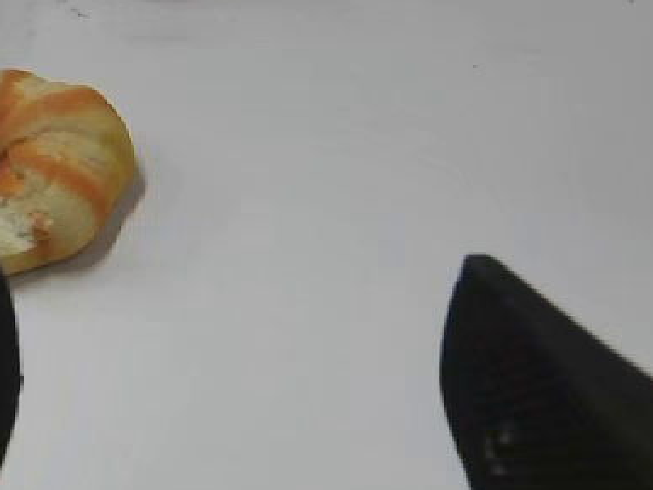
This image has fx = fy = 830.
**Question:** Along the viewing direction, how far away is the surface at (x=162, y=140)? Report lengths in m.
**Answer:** Roughly 0.406 m from the viewpoint.

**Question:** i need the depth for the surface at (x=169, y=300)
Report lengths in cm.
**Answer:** 35.7 cm from the camera.

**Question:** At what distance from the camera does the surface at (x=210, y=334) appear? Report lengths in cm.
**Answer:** Somewhere near 35.0 cm.

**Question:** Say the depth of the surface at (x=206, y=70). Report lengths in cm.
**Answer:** I'd estimate 43.5 cm.

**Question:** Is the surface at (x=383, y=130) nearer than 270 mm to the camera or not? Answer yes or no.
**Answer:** no

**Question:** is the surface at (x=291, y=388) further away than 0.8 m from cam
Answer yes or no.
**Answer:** no

